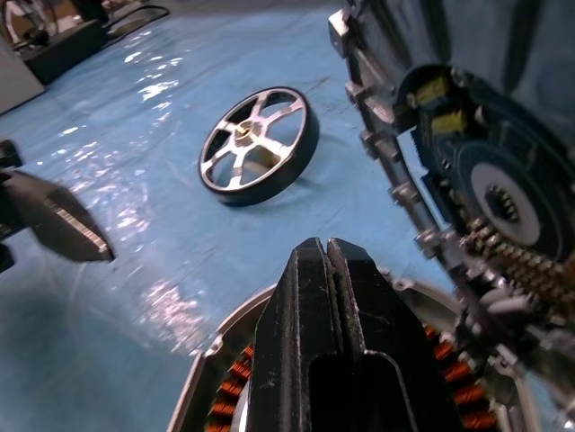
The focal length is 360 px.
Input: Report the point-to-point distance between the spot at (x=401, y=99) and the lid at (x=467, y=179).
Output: about 2.1 cm
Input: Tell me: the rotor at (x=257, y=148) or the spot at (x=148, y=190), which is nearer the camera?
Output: the rotor at (x=257, y=148)
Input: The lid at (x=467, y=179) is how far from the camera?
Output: about 7.2 cm
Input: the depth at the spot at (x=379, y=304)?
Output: about 7.0 cm
